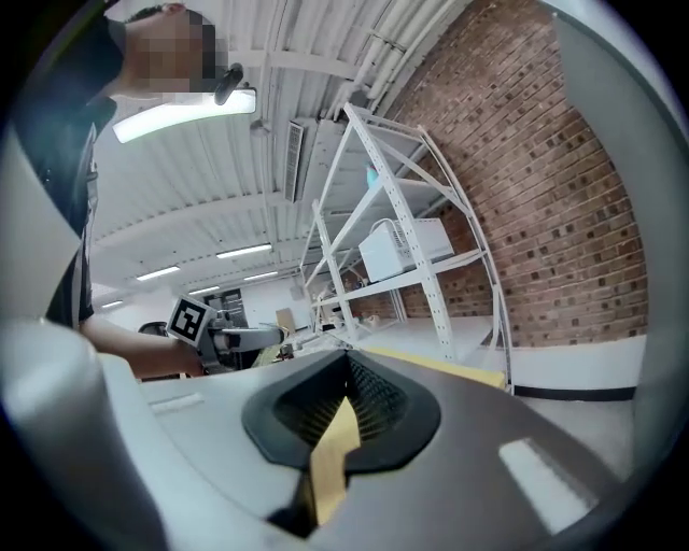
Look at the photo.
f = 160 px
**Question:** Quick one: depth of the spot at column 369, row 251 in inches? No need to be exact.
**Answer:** Somewhere near 33 inches.

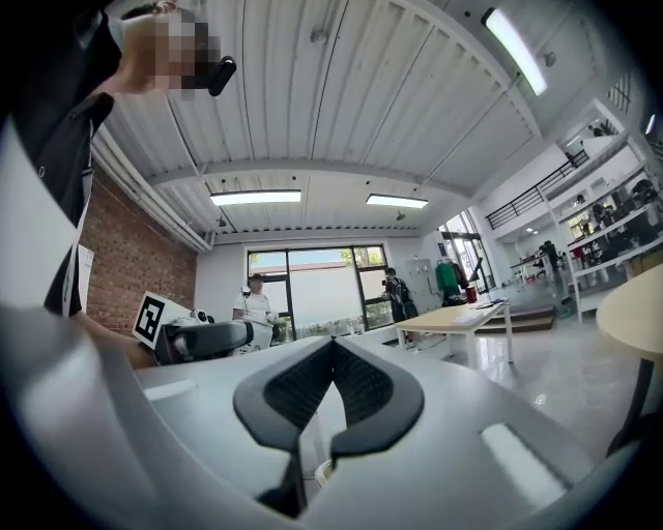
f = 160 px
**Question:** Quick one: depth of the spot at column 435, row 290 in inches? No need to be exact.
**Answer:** Somewhere near 128 inches.

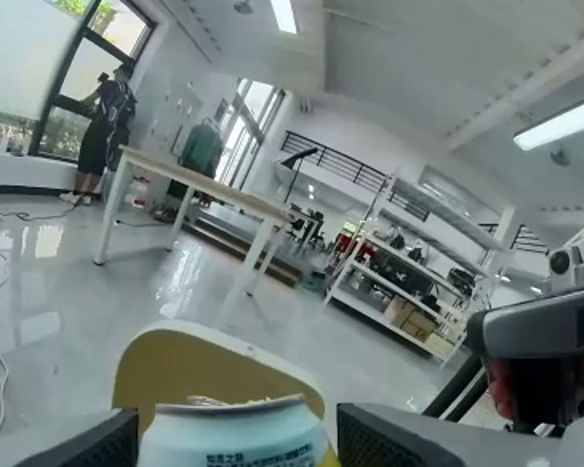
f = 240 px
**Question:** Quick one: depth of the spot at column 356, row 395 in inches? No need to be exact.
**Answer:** Somewhere near 51 inches.

